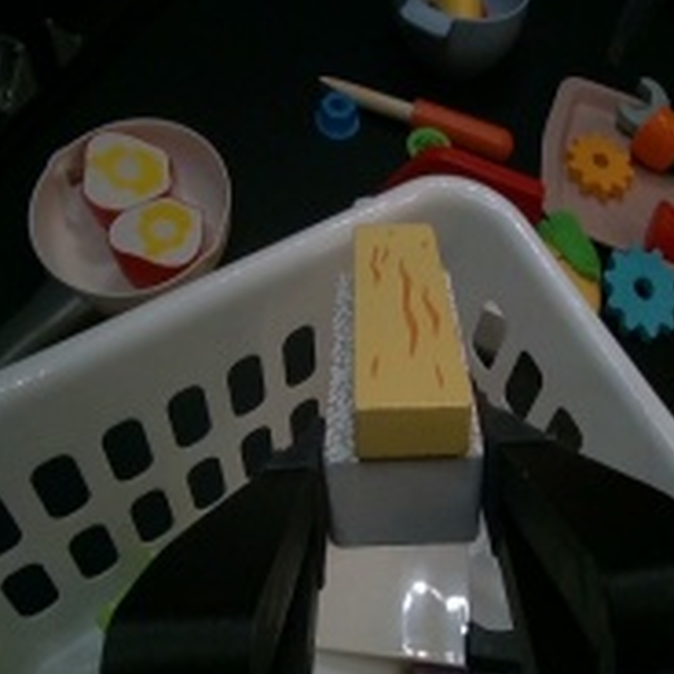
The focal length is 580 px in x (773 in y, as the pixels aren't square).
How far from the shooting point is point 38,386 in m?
0.204

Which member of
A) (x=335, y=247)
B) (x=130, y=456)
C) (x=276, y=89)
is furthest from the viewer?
(x=276, y=89)

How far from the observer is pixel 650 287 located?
15.57 inches

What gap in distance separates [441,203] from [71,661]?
0.239m

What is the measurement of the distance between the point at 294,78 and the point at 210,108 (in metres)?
0.076

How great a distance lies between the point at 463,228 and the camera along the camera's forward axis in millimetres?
263

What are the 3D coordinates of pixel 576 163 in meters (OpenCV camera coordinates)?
(0.195, -0.107, 0.453)

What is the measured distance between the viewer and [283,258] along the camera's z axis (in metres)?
0.235

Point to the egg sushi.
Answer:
(408,360)

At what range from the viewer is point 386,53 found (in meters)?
0.528

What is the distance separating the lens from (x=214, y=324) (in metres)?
0.228

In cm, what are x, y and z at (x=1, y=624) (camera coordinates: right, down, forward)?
(-14.3, 9.3, 25.8)

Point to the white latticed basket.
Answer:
(148, 434)

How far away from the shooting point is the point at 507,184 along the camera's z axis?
33.0cm

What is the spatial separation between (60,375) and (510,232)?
181 millimetres

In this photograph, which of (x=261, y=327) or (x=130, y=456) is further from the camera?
(x=130, y=456)

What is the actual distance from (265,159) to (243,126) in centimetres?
3.6

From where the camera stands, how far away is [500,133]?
453 mm

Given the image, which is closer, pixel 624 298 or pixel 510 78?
pixel 624 298
